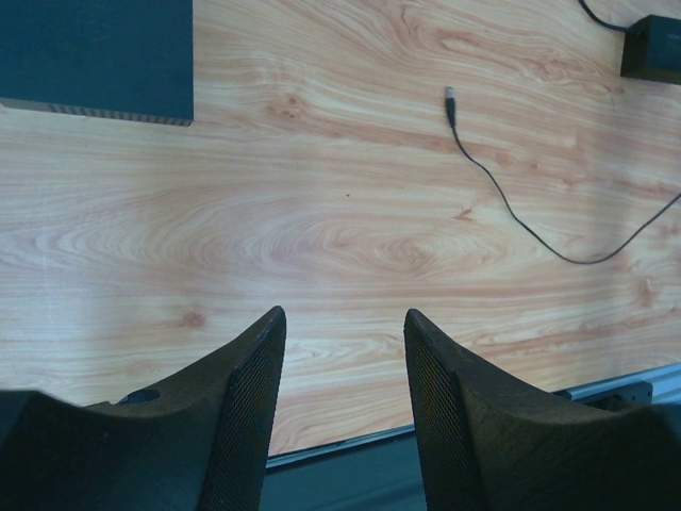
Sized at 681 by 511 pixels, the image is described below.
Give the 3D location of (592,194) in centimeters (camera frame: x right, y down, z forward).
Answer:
(29.4, -7.7, 49.4)

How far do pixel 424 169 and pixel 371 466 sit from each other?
27.4cm

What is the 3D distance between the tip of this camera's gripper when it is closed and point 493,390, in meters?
0.078

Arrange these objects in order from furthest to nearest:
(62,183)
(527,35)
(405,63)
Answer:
(527,35)
(405,63)
(62,183)

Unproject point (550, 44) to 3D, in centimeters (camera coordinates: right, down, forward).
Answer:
(21.5, -22.7, 43.5)

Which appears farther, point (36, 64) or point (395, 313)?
point (395, 313)

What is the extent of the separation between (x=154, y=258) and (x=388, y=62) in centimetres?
24.2

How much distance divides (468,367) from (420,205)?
11.78 inches

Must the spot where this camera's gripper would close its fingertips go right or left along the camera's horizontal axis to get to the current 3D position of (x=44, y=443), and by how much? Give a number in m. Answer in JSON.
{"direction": "left", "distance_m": 0.025}

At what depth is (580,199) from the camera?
0.484m

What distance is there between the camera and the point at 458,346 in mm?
104

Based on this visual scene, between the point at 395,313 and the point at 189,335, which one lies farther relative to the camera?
the point at 395,313

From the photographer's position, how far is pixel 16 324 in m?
0.246

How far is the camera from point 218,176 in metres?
0.292

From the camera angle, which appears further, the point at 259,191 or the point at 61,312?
the point at 259,191

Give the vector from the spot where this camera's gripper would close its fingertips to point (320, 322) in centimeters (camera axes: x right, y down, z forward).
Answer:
(-2.1, 3.2, 19.3)

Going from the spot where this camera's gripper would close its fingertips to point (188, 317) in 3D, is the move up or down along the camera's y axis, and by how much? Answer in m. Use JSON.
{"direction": "down", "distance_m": 0.021}

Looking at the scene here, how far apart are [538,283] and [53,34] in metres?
0.470

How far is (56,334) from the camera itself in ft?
0.841

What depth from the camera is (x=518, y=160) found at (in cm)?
43.0

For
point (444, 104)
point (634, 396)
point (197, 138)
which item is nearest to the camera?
point (197, 138)

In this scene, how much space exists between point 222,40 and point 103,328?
0.209 metres

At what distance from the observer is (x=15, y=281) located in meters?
0.244

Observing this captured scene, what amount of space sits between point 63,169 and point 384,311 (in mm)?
259

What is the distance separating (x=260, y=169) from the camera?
30.6cm

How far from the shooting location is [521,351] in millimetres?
463

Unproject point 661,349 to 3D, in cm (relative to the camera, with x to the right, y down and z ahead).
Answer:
(46.6, 13.5, 60.9)
